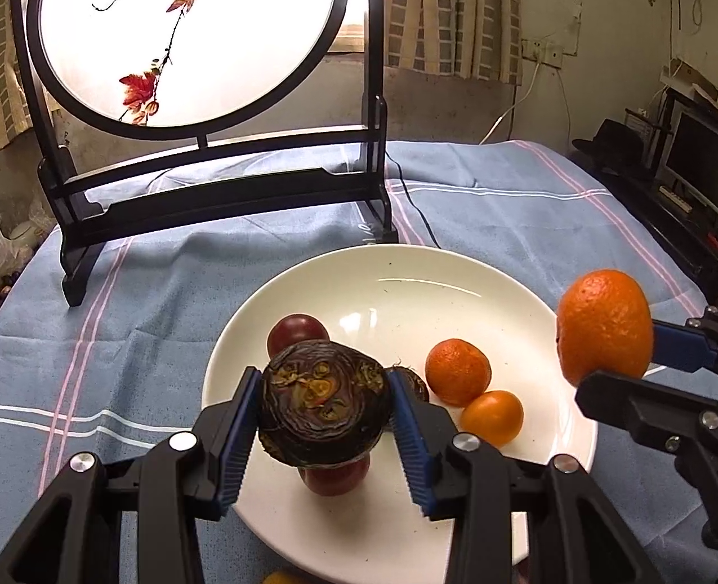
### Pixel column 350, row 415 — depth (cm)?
9.8 cm

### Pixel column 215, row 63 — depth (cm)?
24.0 cm

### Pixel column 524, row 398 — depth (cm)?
22.0 cm

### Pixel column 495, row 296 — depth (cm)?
27.4 cm

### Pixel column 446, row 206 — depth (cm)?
42.1 cm

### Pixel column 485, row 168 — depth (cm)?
51.7 cm

